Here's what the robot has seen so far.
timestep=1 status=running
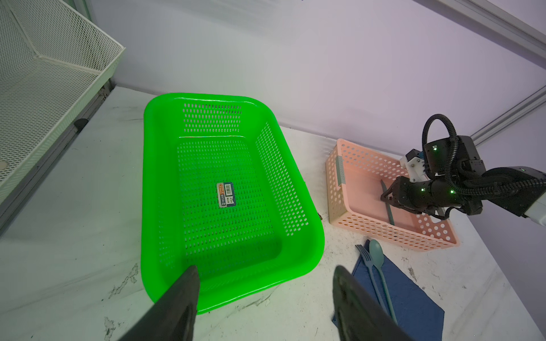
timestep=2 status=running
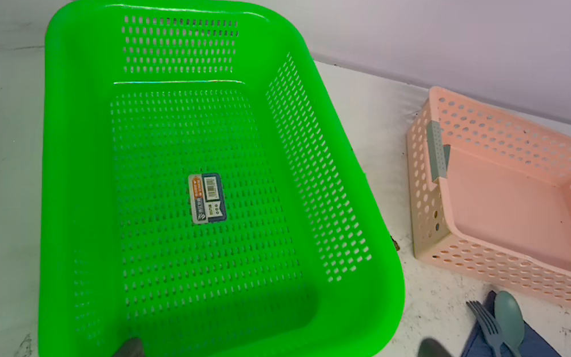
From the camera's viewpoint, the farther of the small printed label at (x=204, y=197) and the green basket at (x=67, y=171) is the small printed label.
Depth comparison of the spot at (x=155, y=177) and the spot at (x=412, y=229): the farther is the spot at (x=412, y=229).
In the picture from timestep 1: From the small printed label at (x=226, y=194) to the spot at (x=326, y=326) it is 29.2 cm.
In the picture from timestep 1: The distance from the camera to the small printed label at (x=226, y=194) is 41.0 cm.
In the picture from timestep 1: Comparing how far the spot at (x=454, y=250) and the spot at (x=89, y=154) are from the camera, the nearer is the spot at (x=89, y=154).
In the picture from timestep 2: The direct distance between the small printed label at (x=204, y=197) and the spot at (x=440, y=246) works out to 25.8 cm.
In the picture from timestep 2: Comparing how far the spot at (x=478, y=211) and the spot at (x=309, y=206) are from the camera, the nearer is the spot at (x=309, y=206).
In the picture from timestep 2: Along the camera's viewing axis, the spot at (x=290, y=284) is 39.7 cm out.
